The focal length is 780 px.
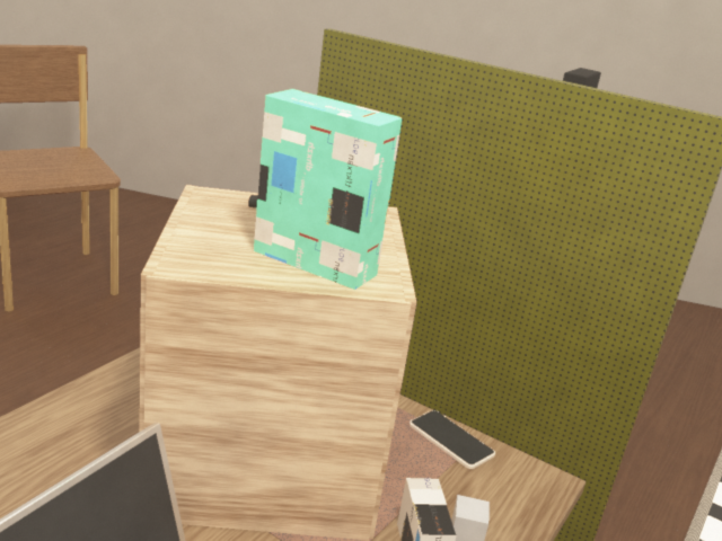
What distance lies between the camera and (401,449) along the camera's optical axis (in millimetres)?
1296

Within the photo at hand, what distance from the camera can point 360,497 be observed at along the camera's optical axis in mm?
1067

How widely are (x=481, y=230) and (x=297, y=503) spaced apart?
2.431 ft

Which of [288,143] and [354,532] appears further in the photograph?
[354,532]

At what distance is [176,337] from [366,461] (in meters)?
0.303

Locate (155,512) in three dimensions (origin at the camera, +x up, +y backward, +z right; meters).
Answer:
(-0.304, -0.976, -0.259)

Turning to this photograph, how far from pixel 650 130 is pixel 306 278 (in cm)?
73.8

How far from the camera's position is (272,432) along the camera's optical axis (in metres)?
1.016

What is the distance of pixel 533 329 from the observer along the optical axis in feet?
5.258

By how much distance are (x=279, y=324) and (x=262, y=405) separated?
0.399 feet

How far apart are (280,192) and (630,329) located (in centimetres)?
83.2

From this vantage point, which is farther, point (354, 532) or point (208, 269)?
point (354, 532)

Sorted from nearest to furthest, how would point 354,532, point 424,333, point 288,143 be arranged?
point 288,143
point 354,532
point 424,333

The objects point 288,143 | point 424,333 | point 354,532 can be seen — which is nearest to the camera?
point 288,143

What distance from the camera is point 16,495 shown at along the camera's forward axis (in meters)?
1.086

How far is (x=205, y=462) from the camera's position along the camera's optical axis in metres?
1.034

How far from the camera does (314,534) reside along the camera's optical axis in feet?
3.588

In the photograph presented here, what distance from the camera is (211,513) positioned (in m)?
1.072

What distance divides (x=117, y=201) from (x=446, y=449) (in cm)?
189.6

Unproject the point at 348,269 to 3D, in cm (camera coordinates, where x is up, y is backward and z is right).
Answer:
(0.1, -94.8, -1.6)

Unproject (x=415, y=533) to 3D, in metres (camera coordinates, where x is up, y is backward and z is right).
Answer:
(-0.347, -1.035, 0.072)

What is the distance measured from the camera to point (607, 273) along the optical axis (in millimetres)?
1484
